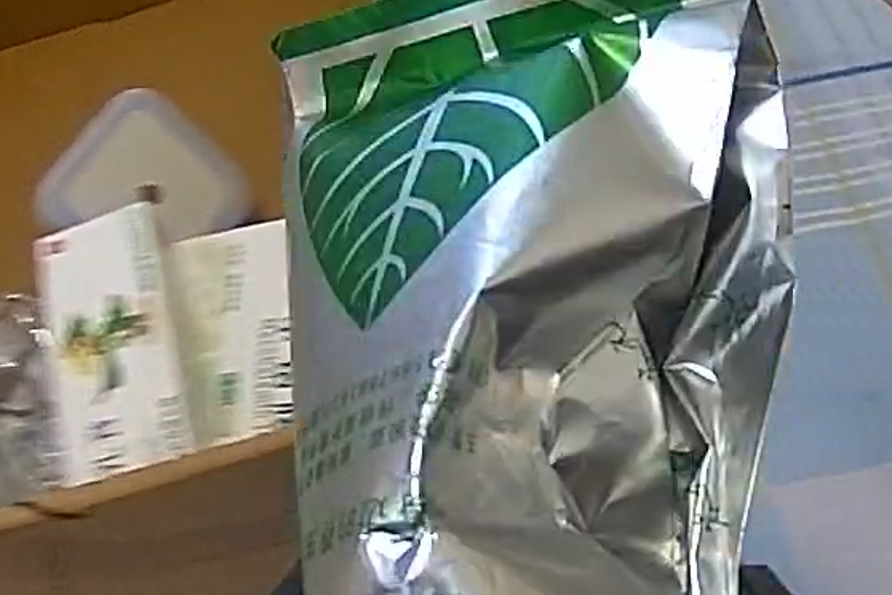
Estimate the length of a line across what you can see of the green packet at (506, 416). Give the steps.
True span ≈ 5.4 cm
Edge pixels: (296, 422), (765, 410)
Apparent span = sqrt((765 - 296)^2 + (422 - 410)^2) = 469 px
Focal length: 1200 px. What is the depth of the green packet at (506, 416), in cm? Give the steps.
Depth = focal length * true span / apparent span = 1200 * 5.4 / 469 = 13.8 cm
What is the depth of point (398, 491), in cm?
12.0
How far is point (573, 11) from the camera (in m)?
0.151
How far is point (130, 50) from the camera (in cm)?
49.9
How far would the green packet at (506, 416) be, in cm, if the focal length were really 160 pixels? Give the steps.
Depth = focal length * true span / apparent span = 160 * 5.4 / 469 = 1.8 cm
